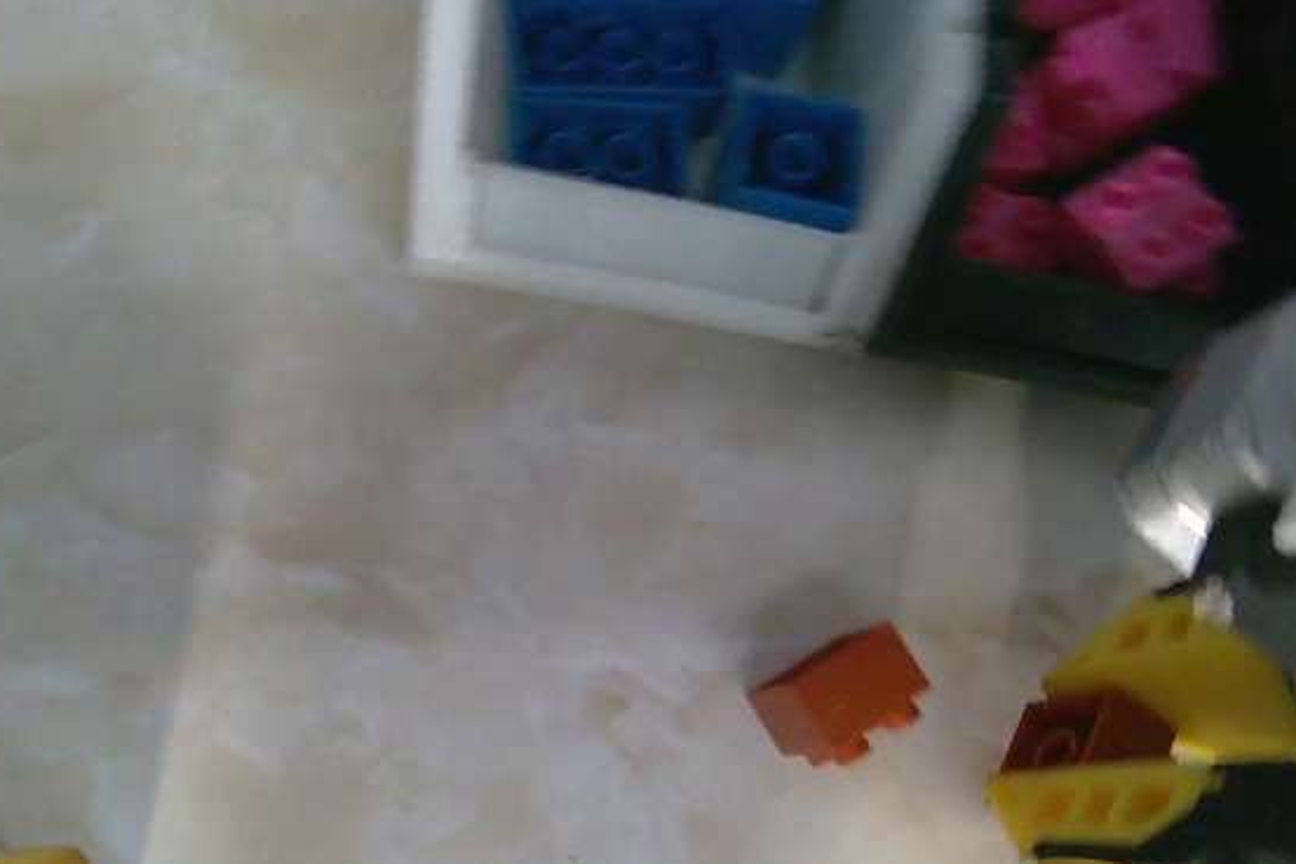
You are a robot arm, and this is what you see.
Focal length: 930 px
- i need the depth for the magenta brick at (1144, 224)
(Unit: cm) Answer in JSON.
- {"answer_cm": 24.4}
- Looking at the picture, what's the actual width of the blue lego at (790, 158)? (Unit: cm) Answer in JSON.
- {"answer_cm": 3.5}
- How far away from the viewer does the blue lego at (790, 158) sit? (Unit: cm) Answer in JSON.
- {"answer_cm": 24.0}
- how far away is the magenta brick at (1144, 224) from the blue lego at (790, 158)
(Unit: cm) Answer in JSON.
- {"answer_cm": 9.7}
